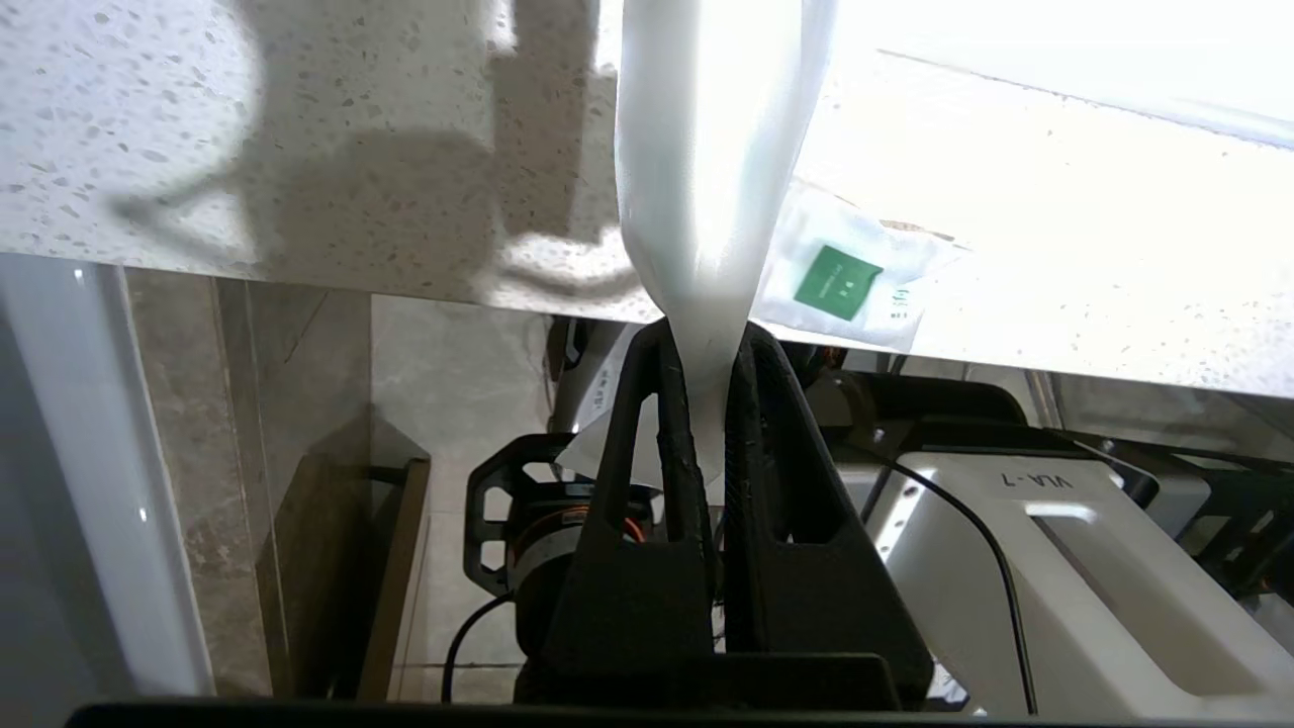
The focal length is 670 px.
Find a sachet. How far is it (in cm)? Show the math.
Location: (860, 278)
Opposite edges: (836, 337), (880, 219)
Size in the image = sqrt((880 - 836)^2 + (337 - 219)^2) = 126 px
Physical size ≈ 5.4 cm
Distance from the camera = focal length * physical size / size in the image = 670 * 5.4 / 126 = 28.7 cm
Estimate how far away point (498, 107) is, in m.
0.239
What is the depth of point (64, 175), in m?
0.230
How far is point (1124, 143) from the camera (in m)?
0.290
